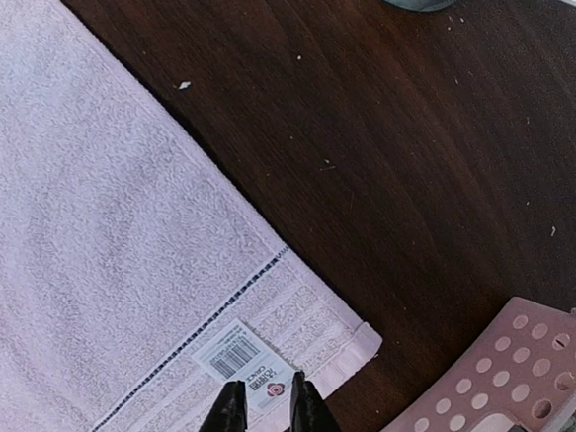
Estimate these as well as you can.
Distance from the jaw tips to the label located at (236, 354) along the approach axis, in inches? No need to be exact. About 2 inches.
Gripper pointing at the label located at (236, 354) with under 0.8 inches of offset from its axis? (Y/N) N
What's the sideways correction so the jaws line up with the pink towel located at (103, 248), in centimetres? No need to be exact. 8 centimetres left to line up with the pink towel located at (103, 248).
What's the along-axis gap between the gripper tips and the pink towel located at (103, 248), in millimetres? Around 62 millimetres to go.
